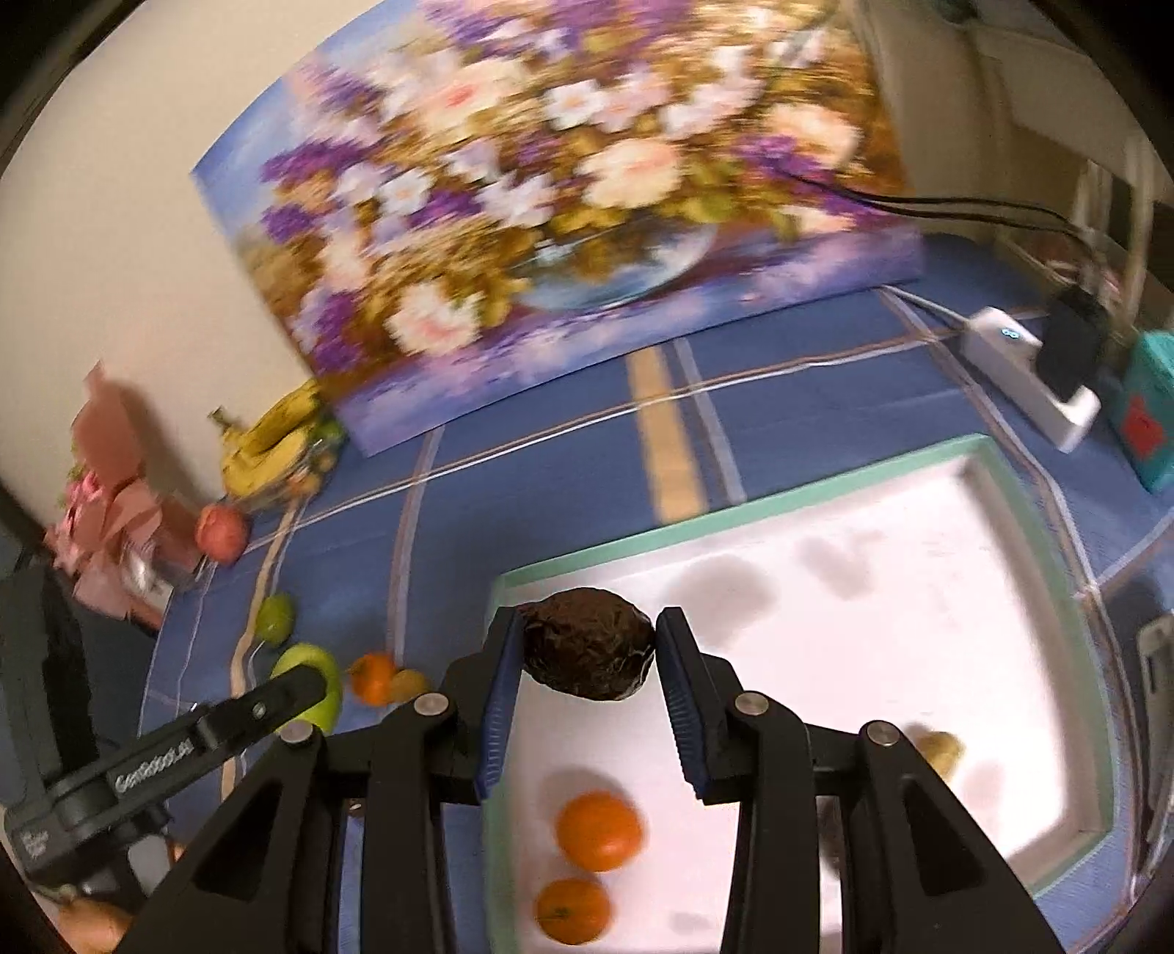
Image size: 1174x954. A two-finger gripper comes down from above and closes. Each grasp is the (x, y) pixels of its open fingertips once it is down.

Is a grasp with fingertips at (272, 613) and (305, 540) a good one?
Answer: No

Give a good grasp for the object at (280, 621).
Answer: [[269, 653], [290, 589]]

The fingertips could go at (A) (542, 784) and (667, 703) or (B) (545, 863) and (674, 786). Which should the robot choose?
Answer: B

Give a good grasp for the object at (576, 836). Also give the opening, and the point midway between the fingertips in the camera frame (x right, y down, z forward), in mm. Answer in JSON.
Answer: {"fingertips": [[592, 772], [626, 887]], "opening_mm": 60, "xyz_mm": [11, 145, 162]}

